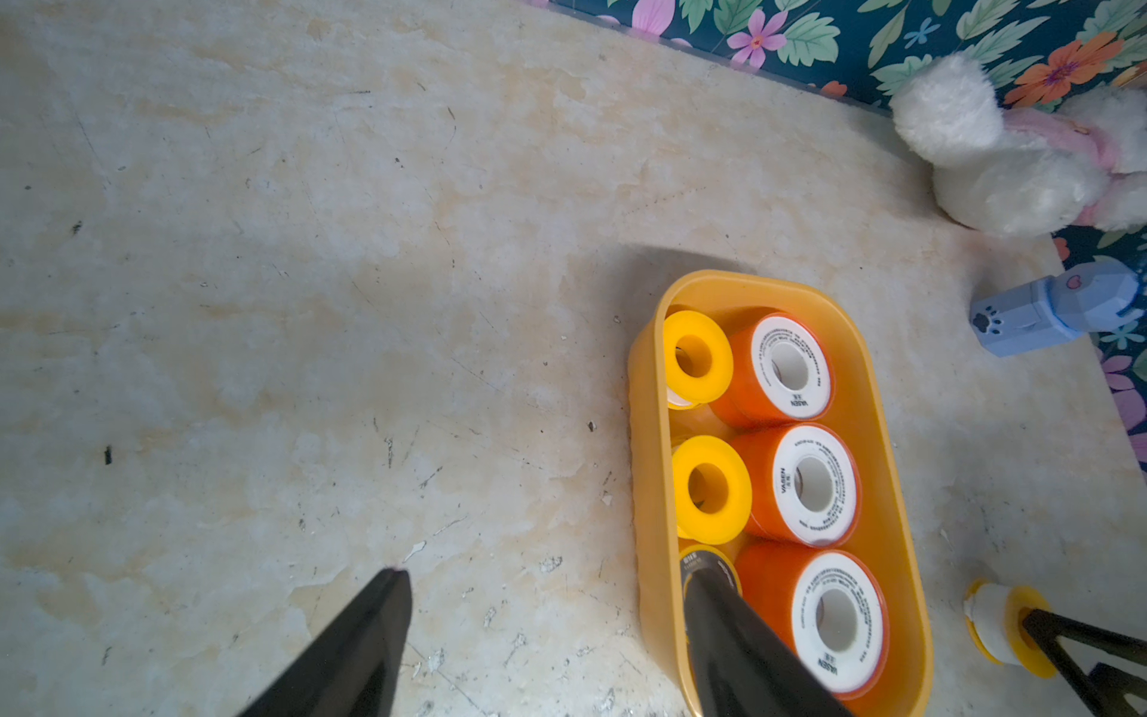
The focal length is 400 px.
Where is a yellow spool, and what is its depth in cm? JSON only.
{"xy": [699, 354], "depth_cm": 27.0}
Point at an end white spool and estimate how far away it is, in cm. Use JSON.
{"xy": [790, 364], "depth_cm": 28.0}
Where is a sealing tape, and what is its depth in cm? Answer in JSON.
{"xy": [810, 591], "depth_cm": 22.4}
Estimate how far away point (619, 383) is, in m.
0.291
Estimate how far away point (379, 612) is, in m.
0.077
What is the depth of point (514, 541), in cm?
24.3
